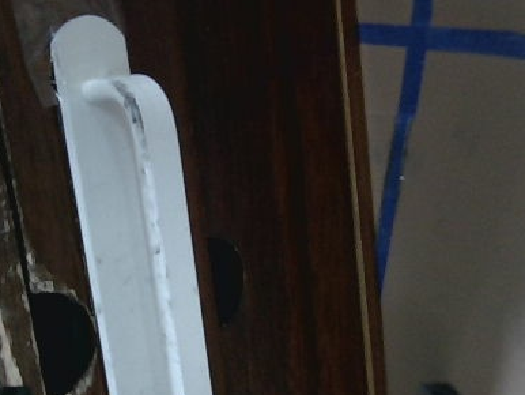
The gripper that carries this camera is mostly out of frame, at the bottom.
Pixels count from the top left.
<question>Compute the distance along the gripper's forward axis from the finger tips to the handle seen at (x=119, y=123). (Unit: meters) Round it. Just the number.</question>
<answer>0.07</answer>
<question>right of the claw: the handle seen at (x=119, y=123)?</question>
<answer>Nope</answer>
